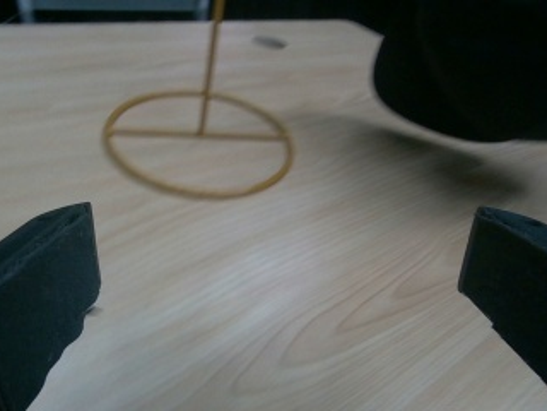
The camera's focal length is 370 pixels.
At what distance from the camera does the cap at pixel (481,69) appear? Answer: 26.3 centimeters
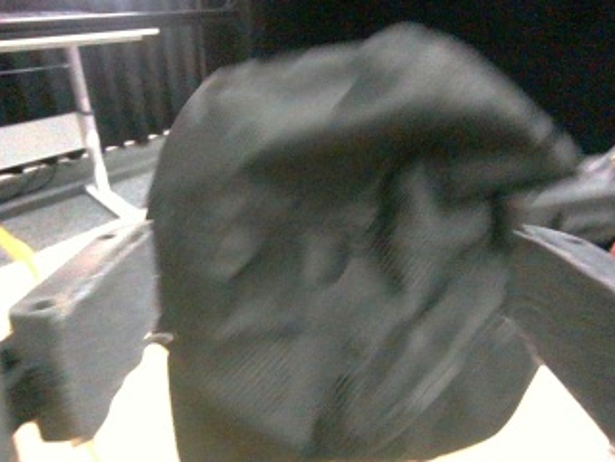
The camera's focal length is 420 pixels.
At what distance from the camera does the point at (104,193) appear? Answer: 182.5 centimeters
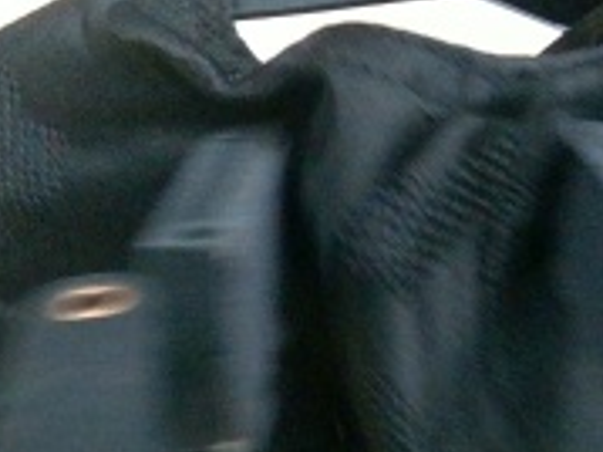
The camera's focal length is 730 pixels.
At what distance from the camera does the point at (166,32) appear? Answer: 9.8 centimeters
